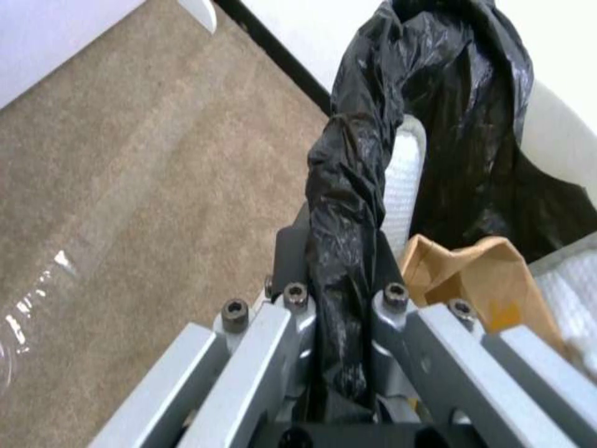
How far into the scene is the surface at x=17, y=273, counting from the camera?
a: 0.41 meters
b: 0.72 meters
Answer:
a
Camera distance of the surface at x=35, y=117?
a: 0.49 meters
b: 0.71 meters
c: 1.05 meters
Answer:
a
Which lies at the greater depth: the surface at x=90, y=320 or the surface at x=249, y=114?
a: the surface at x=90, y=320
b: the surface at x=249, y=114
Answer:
b
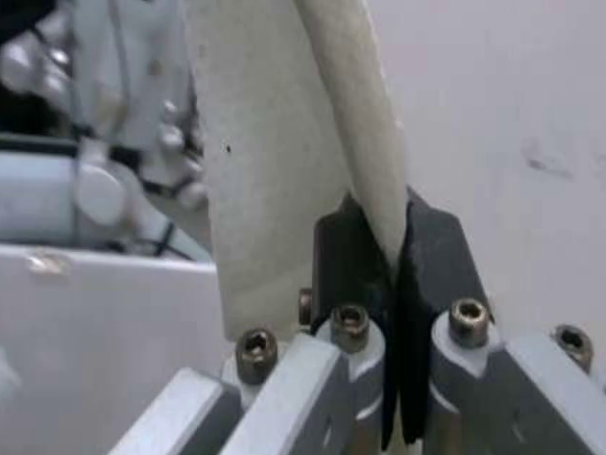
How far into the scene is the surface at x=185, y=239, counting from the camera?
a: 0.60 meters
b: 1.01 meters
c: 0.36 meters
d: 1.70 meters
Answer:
b
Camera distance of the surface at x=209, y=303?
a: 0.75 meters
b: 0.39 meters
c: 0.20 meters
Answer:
a
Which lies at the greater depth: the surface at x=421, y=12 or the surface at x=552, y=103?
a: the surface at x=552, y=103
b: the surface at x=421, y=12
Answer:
b
